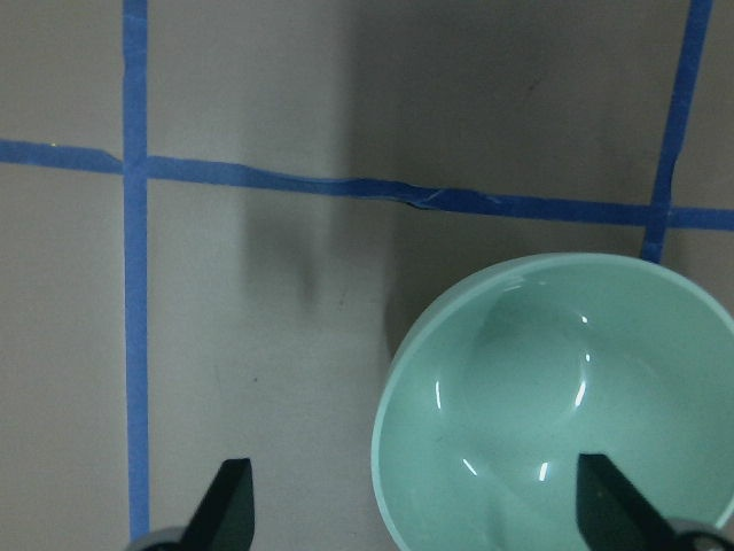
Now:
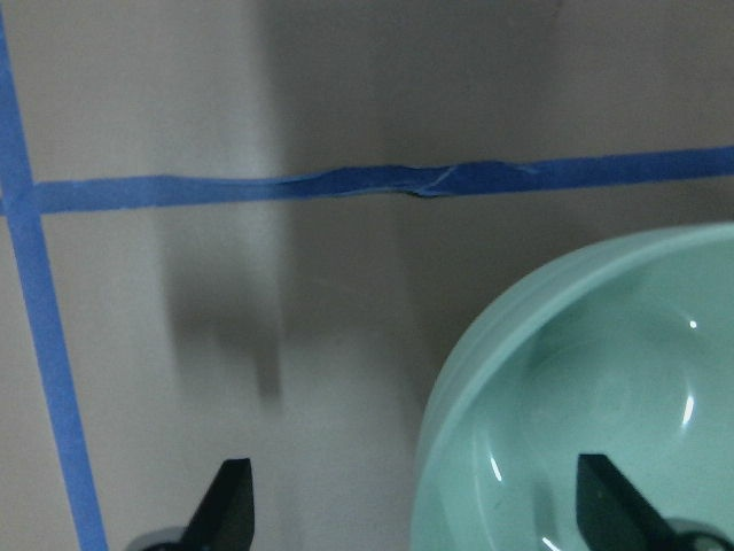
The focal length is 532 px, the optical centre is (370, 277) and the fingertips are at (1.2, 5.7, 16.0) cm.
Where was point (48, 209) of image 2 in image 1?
[153, 175]
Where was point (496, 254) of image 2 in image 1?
[462, 255]
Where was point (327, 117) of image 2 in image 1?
[362, 141]
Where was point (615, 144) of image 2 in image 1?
[559, 191]
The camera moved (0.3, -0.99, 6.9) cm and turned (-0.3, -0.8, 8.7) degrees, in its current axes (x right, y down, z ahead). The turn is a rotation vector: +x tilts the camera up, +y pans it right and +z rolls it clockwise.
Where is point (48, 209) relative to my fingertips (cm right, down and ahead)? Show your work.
Match in image 1: (153, 175)
Lens distortion: small
Corrected for the turn = (153, 175) rotated by (0.3, 0.8, -8.7) degrees = (148, 206)
Shift in x = 148 - 48 = 100 px
Pixels from centre = 148 - 370 = -222 px
Depth = (focal length × move right - pixels from centre × move ahead) / shift = (532 × 0.3 - (-222) × 6.9) / 100 = (159.6 - (-1531.8)) / 100 = 1691.4 / 100 = 16.9 cm
Right of the camera = (x - centre x) × depth / focal length = (48 - 370) × 16.9 / 532 = -10.2 cm
Down from the camera = (y - centre y) × depth / focal length = (209 - 277) × 16.9 / 532 = -2.2 cm
Offset = (right, down, depth) - fingertips = (-10.2, -2.2, 16.9) - (1.2, 5.7, 16.0) = (-11.4, -7.9, 0.9) cm
Would the fingertips close on that exact spot? no
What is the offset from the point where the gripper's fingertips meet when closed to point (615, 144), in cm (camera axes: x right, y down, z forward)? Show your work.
Match in image 1: (559, 191)
Lens distortion: small
Corrected for the turn = (559, 191) rotated by (0.3, 0.8, -8.7) degrees = (552, 159)
Shift in x = 552 - 615 = -63 px
Pixels from centre = 552 - 370 = 182 px
Depth = (focal length × move right - pixels from centre × move ahead) / shift = (532 × 0.3 - 182 × 6.9) / (-63) = (159.6 - 1255.8) / (-63) = -1096.2 / (-63) = 17.4 cm
Right of the camera = (x - centre x) × depth / focal length = (615 - 370) × 17.4 / 532 = 8.0 cm
Down from the camera = (y - centre y) × depth / focal length = (144 - 277) × 17.4 / 532 = -4.3 cm
Offset = (right, down, depth) - fingertips = (8.0, -4.3, 17.4) - (1.2, 5.7, 16.0) = (6.8, -10.0, 1.4) cm
Would the fingertips close on that exact spot? no
